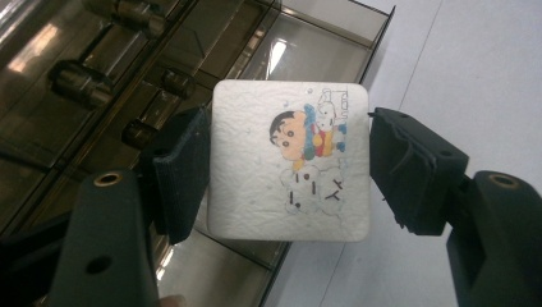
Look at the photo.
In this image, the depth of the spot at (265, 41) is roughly 17.7 centimeters.
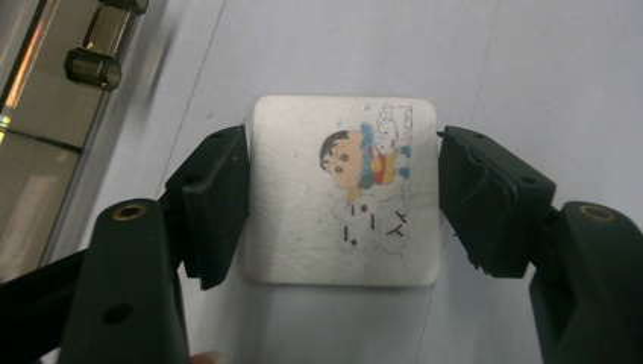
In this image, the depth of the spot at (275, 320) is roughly 10.0 centimeters.
